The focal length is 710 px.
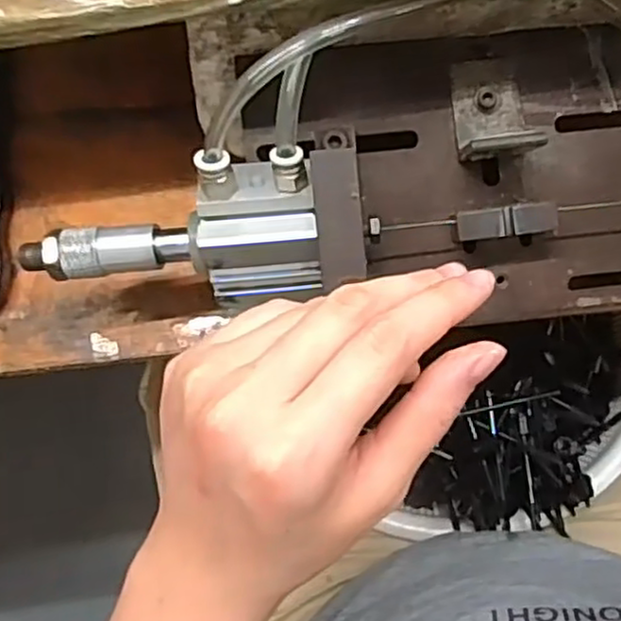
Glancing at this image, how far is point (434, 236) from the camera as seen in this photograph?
1.200ft

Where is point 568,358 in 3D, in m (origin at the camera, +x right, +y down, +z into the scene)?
(0.209, 0.038, 0.546)

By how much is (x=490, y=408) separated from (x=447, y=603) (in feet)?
0.61

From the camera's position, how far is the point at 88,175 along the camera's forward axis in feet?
1.39

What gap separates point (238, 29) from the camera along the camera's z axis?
0.38 m

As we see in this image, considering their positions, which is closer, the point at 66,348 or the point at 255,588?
the point at 255,588

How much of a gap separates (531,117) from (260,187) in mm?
147

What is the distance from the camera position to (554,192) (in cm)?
35.8

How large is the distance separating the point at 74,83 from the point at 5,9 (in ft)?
0.53

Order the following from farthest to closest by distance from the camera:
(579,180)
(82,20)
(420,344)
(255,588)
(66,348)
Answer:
(66,348)
(579,180)
(82,20)
(255,588)
(420,344)

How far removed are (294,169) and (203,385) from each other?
128 millimetres

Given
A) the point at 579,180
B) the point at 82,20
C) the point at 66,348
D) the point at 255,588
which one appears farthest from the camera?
the point at 66,348

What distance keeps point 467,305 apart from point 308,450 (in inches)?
2.54

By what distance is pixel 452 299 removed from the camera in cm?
20.8

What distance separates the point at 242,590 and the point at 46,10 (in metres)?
0.23

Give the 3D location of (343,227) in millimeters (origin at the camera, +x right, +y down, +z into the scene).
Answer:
(15, -35, 300)

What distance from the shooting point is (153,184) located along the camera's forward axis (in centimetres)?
42.3

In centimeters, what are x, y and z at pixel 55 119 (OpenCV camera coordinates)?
(-14.2, -11.0, 43.1)

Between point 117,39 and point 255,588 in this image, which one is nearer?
point 255,588

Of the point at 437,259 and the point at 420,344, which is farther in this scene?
the point at 437,259

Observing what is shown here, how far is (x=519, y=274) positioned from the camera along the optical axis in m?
0.37

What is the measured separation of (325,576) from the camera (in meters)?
0.51

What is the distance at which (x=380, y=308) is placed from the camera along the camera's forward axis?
8.28 inches
